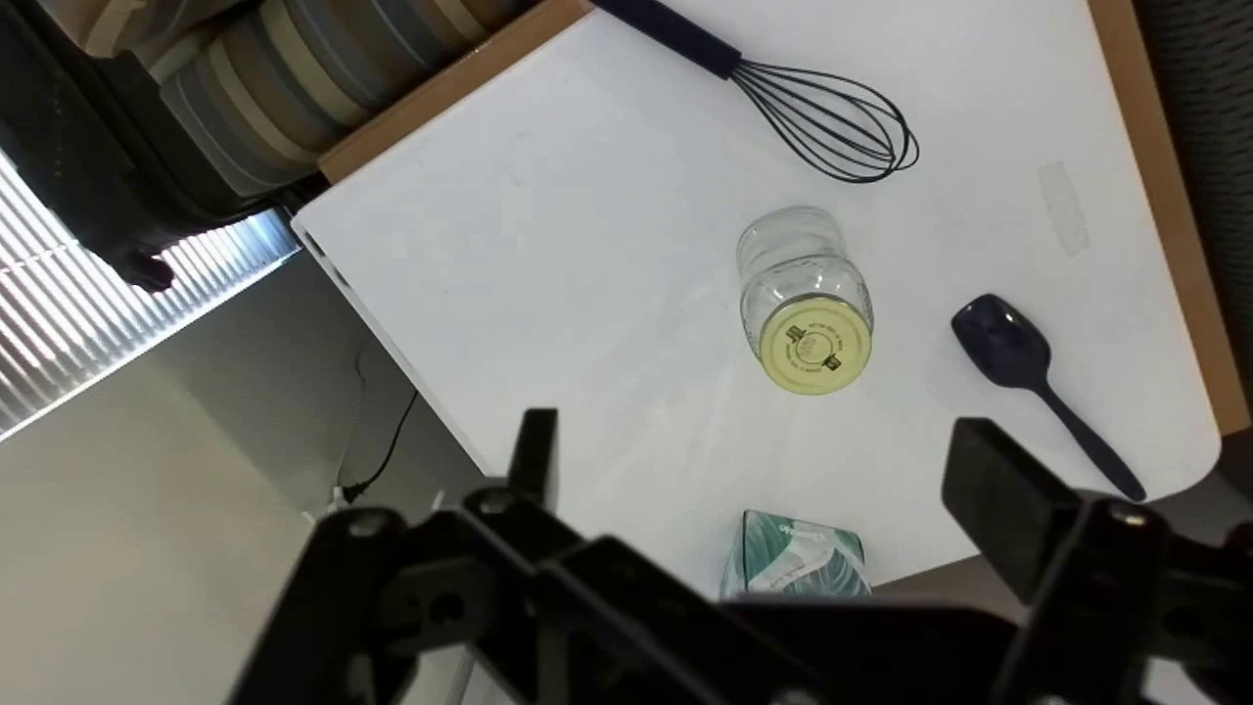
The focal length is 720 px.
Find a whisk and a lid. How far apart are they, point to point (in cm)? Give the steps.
Whisk: pixel (837, 120), depth ≈ 54.1 cm
Lid: pixel (815, 334), depth ≈ 43.7 cm
Offset across the image ≈ 17.0 cm
Depth offset = 54.1 - 43.7 = 10.4 cm
Total distance = √(offset across the image² + depth offset²) = √(17.0² + 10.4²) = 19.9 cm
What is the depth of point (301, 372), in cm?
113.6
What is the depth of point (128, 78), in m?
0.85
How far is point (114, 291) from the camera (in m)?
0.98
